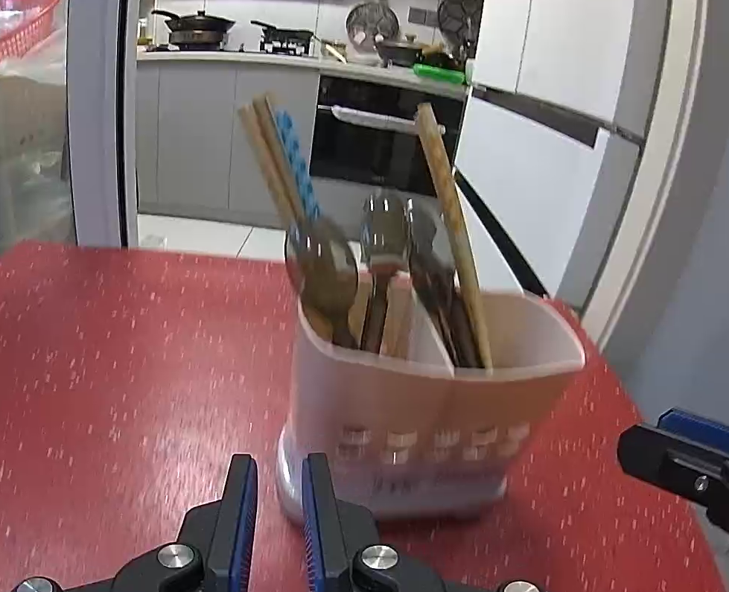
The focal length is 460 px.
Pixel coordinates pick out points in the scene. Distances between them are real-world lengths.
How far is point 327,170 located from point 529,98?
1.20 m

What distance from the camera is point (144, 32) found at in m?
1.91

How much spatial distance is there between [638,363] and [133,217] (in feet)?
2.34

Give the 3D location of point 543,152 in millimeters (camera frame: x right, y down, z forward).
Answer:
(333, -265, 771)

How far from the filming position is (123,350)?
360 millimetres

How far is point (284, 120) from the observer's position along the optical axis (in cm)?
22.9

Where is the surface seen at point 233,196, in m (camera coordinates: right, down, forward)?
(-0.577, -0.457, 1.991)

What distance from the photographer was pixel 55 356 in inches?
13.02

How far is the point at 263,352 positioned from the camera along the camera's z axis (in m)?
0.40

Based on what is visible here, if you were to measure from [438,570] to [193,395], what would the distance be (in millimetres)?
223

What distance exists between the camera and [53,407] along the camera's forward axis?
0.927 ft

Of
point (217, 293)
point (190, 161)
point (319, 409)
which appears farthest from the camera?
point (190, 161)

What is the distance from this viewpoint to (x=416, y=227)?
0.27 meters

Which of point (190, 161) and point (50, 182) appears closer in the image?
point (50, 182)

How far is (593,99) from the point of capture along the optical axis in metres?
0.59

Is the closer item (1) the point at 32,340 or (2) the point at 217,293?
(1) the point at 32,340

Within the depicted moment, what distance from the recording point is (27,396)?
11.18 inches

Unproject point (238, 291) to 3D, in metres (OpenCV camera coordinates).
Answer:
(-0.134, -0.006, 0.481)

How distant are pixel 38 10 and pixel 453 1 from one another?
2.07 m

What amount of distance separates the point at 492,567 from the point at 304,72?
6.108 ft

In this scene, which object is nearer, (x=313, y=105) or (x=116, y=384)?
(x=116, y=384)

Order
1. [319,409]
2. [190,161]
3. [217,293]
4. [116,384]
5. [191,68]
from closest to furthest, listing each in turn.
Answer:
[319,409]
[116,384]
[217,293]
[191,68]
[190,161]

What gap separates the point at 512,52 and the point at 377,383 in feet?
3.39
